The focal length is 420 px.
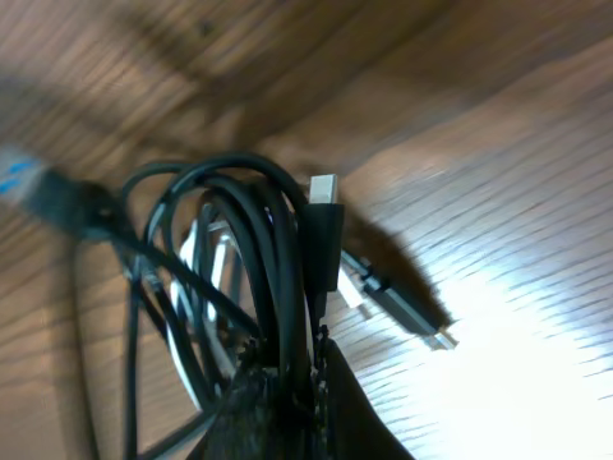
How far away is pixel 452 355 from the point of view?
0.17 metres

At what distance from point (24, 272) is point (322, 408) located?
8.64 inches

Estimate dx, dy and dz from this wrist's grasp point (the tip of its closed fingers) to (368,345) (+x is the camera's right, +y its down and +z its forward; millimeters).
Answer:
(31, 13, 79)

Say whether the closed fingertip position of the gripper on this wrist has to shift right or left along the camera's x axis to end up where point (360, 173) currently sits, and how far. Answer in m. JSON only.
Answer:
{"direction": "right", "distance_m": 0.025}

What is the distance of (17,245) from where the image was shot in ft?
0.70

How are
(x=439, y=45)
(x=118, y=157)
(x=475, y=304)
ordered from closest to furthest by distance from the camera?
(x=439, y=45) < (x=475, y=304) < (x=118, y=157)

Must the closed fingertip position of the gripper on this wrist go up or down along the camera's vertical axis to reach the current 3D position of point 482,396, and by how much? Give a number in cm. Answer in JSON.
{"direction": "down", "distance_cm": 3.1}

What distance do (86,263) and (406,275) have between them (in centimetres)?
15.6

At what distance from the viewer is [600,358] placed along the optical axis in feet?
0.49

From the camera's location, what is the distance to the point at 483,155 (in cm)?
14.1

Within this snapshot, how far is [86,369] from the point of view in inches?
8.96

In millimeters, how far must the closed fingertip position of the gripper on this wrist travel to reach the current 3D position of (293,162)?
88

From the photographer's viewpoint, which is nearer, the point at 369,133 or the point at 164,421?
the point at 369,133

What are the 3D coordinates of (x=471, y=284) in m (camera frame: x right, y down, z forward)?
(0.060, 0.020, 0.154)

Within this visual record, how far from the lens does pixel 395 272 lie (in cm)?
16.1

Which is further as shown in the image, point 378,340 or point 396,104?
point 378,340

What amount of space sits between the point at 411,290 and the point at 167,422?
15.4 cm

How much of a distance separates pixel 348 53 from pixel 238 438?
12.5 cm

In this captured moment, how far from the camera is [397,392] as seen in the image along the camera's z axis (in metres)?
0.18

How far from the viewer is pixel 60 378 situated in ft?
0.77

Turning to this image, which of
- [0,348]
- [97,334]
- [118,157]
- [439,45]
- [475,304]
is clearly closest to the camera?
[439,45]

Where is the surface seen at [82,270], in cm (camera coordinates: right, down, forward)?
(-11.5, 2.1, 20.6)

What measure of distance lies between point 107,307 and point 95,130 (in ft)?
0.29

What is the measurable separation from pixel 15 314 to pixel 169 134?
15.6 centimetres

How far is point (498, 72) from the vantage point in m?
0.13

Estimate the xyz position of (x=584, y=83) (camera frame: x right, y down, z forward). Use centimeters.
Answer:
(8.3, -4.4, 12.8)
